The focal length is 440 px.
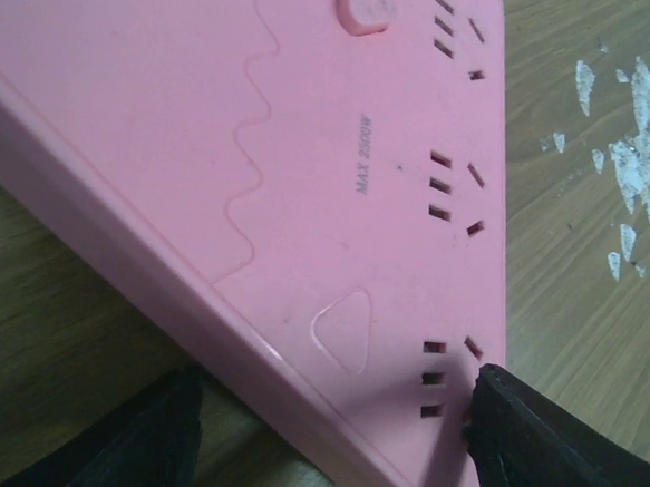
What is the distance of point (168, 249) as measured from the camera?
5.8cm

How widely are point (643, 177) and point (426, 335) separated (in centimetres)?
18.9

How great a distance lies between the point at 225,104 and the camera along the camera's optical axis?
0.066 metres

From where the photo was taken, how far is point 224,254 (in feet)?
0.207

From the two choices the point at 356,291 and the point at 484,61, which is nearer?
the point at 356,291

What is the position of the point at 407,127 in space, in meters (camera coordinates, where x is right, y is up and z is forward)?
(0.018, 0.025, 0.092)

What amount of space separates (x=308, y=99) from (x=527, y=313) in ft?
0.399

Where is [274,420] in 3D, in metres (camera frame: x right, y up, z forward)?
(-0.009, -0.033, 0.081)

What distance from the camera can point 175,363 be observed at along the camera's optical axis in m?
0.099

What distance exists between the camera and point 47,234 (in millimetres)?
91

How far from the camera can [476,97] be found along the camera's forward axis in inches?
4.39

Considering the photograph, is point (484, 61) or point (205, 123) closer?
point (205, 123)

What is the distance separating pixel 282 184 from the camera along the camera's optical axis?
71 mm

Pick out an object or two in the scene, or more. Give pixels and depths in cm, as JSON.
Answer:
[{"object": "socket", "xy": [309, 156], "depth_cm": 7.5}]

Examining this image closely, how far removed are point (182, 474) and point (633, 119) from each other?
0.809 ft

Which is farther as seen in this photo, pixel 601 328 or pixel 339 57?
pixel 601 328

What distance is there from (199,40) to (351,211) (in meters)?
0.037

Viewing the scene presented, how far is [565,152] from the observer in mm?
182
